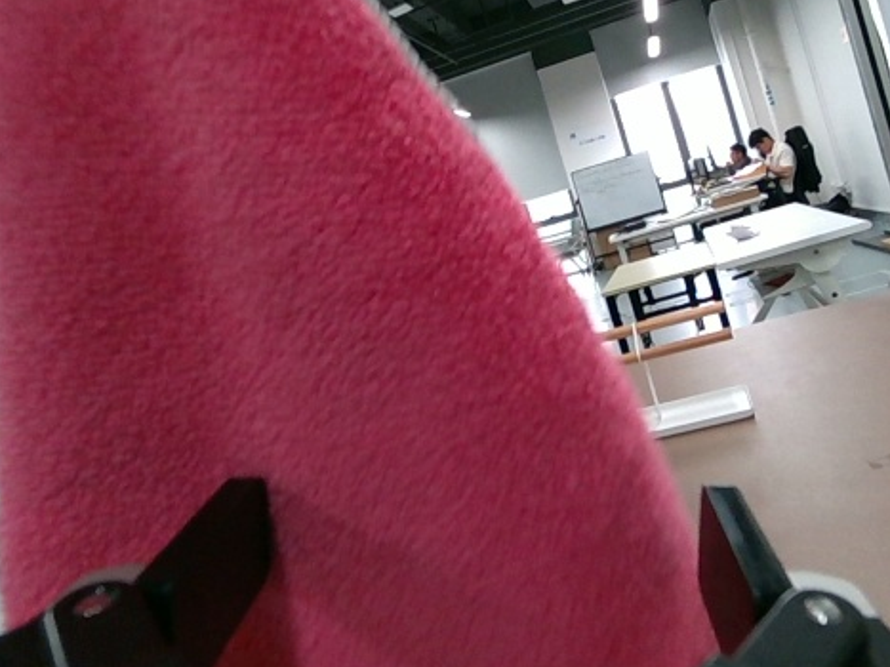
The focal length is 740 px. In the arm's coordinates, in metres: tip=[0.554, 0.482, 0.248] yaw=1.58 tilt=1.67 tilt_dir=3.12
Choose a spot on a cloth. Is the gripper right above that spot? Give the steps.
Cloth: pixel (303, 303)
Going straight down, the gripper lands: below the image
Offset right in the image ≈ -0.021 m
Offset up in the image ≈ -0.018 m (measured parallel to the ground, though from here the point appears above the landing spot)
Image right, in the arm's axes = (cos(yaw), sin(yaw)) = (cos(1.58), sin(1.58)) = (-0.009, 1.000)
Image up, in the arm's axes = (-sin(yaw), cos(yaw)) = (-1.000, -0.009)
Move = offset right * image right + offset up * image up = -0.021 * (-0.009, 1.000) + (-0.018) * (-1.000, -0.009) = (0.018, -0.021) m
Target = tip + move = (0.554, 0.482) + (0.018, -0.021) = (0.572, 0.461) m
Distance to move = sqrt(0.018^2 + (-0.021)^2) = 0.028 m
Lined up (within 0.02 m)? 0.028 >= 0.02, so no
